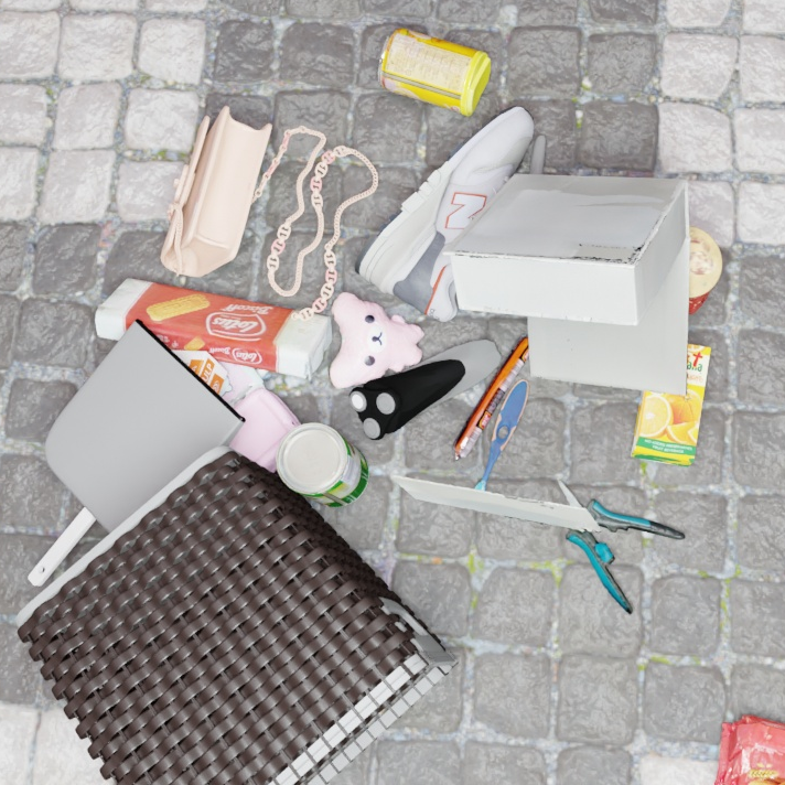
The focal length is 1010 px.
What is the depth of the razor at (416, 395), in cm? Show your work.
Edge pixels: (358, 418), (497, 349)
Actual span parallel to the image plane ≈ 15.5 cm
Span in the image = √((497 − 358)² + (418 − 349)²) = 155 px
Distance = focal length × actual span / span in the image = 1010 × 15.5 / 155 = 101.0 cm
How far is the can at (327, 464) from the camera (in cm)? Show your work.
Edge pixels: (275, 464), (366, 464)
Actual span parallel to the image plane ≈ 8.7 cm
Span in the image = 366 − 275 = 91 px
Distance = focal length × actual span / span in the image = 1010 × 8.7 / 91 = 96.6 cm
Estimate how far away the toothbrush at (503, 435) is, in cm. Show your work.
Edge pixels: (522, 380), (481, 490)
Actual span parallel to the image plane ≈ 11.8 cm
Span in the image = √((522 − 481)² + (490 − 380)²) = 117 px
Distance = focal length × actual span / span in the image = 1010 × 11.8 / 117 = 101.9 cm
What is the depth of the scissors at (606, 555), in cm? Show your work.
Edge pixels: (559, 482), (631, 613)
Actual span parallel to the image plane ≈ 14.6 cm
Span in the image = √((631 − 559)² + (613 − 482)²) = 149 px
Distance = focal length × actual span / span in the image = 1010 × 14.6 / 149 = 99.0 cm
